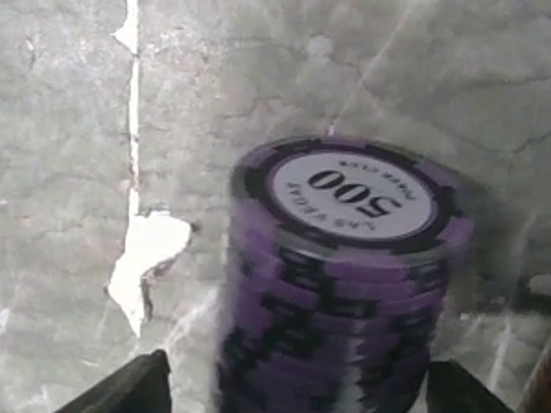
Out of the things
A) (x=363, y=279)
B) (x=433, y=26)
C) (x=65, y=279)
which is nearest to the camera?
(x=363, y=279)

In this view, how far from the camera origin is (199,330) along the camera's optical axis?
0.581 feet

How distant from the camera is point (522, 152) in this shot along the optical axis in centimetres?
14.3

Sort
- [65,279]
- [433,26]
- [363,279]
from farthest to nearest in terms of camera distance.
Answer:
[65,279], [433,26], [363,279]

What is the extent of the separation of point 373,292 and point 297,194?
0.020 metres

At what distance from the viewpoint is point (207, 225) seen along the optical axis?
0.163 m

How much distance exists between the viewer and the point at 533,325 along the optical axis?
0.529 ft

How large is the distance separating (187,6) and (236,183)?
0.115ft

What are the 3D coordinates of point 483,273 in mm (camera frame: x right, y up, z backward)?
(42, -13, -157)

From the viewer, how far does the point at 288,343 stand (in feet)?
0.399

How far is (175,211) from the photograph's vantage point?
163 mm

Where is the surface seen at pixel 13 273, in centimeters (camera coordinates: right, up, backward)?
(-5.7, -1.5, -17.8)

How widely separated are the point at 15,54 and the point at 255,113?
0.045m

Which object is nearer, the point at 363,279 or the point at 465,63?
the point at 363,279

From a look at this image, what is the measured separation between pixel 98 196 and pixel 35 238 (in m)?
0.019

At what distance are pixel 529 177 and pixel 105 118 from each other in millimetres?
80

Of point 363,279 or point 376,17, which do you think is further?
point 376,17

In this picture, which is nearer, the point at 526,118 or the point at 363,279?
the point at 363,279

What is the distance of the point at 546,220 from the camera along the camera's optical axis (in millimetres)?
149

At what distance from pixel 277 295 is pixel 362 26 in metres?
0.050

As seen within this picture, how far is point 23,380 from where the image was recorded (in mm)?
195

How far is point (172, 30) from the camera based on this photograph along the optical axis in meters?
0.144

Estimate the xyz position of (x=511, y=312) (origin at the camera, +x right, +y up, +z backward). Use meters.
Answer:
(0.049, -0.022, -0.161)
